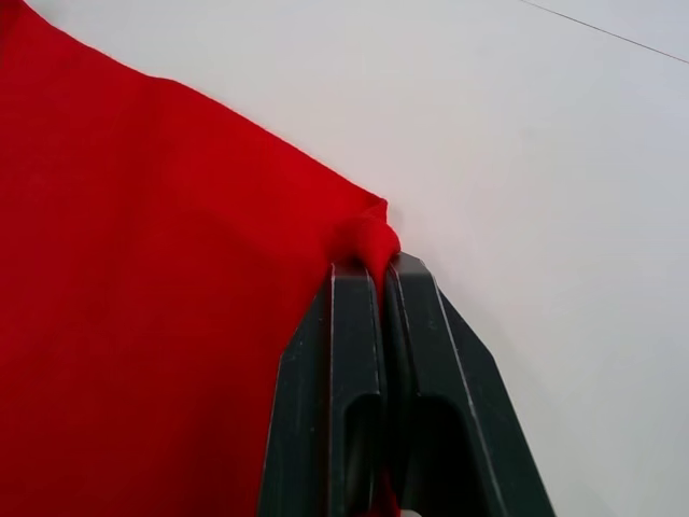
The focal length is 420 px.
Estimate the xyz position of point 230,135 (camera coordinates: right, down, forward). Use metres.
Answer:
(-0.036, -0.038, 0.132)

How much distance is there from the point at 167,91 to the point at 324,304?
11.4 centimetres

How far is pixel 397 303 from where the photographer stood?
2.64 inches

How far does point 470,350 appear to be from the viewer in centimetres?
6.1

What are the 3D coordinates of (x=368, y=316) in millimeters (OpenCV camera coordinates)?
(4, 9, 65)

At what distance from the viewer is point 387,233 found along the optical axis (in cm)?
8.7

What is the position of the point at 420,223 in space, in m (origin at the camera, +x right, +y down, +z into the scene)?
(0.020, -0.008, 0.111)

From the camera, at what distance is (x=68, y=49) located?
0.530 feet

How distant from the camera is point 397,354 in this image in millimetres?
62

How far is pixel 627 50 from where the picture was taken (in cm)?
16.5

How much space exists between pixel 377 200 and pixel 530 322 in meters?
0.050

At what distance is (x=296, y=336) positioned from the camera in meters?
0.065

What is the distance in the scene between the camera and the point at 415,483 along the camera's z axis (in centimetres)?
6.2

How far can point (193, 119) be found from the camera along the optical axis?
13.7 cm
